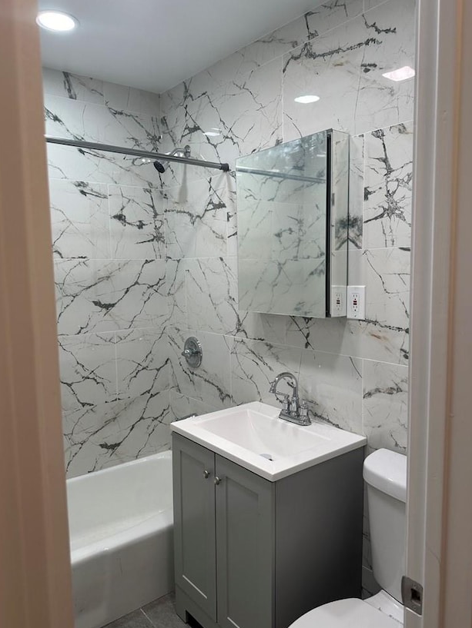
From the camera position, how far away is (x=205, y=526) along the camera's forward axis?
190cm

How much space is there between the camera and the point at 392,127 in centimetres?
166

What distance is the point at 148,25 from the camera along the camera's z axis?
2.02 m

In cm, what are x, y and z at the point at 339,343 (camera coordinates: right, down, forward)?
(42, 12, 190)

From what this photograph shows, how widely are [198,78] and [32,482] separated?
258 centimetres

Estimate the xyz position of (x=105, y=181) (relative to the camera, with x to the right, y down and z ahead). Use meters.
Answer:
(-0.75, -0.76, 2.68)

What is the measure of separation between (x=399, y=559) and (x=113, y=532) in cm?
164

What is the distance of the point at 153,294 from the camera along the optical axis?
2.92 meters

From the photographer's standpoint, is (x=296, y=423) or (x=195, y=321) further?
(x=195, y=321)

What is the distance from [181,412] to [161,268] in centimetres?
92

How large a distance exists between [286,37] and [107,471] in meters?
2.46

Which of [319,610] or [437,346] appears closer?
[437,346]

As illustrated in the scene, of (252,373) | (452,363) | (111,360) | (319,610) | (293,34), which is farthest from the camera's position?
(111,360)

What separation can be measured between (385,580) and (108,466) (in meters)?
1.74

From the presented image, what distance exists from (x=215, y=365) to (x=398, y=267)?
1.26 meters

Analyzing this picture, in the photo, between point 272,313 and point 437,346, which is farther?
point 272,313

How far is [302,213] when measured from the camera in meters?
1.95

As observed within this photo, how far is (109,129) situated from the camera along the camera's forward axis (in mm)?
2696

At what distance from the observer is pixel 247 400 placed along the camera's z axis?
2396mm

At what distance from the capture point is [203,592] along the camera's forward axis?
1.94 meters

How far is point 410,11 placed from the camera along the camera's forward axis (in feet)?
5.13

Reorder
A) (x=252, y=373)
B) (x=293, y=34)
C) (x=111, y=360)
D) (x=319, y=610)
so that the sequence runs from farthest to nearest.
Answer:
(x=111, y=360)
(x=252, y=373)
(x=293, y=34)
(x=319, y=610)

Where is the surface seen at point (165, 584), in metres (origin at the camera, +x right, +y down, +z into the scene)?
(-0.34, 1.32, 2.27)
